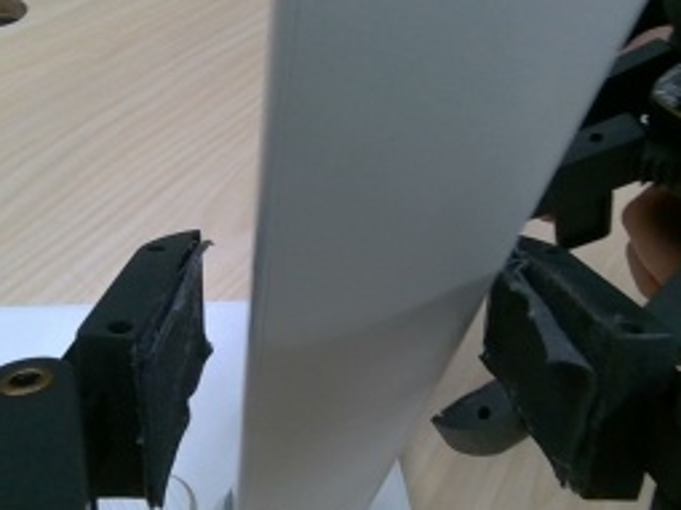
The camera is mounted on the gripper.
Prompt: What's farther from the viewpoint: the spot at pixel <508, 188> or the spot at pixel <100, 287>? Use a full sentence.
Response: Between the spot at pixel <508, 188> and the spot at pixel <100, 287>, the object deeper in the scene is the spot at pixel <100, 287>.

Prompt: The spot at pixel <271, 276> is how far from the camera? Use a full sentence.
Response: From the look of it, the spot at pixel <271, 276> is 3.2 inches from the camera.

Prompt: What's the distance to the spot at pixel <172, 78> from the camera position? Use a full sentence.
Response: From the viewpoint of this photo, the spot at pixel <172, 78> is 14.8 inches away.

